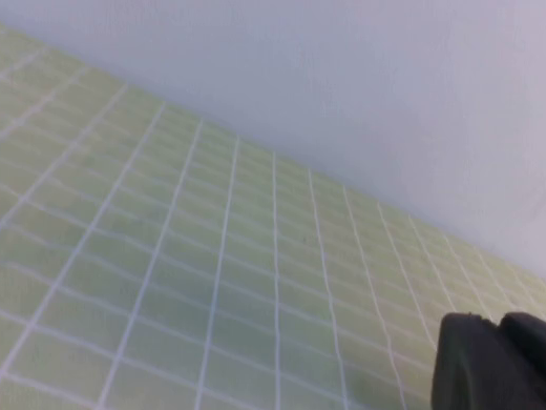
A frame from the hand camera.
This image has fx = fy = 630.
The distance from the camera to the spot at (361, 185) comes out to 786 mm.
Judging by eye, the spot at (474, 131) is 755 mm from the camera.
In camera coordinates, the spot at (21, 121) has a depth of 519 mm.
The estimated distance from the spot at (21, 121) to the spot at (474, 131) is 500 mm.
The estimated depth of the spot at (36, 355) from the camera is 309 mm.
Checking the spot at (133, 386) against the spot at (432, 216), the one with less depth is the spot at (133, 386).
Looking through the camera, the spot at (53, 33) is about 702 mm away.
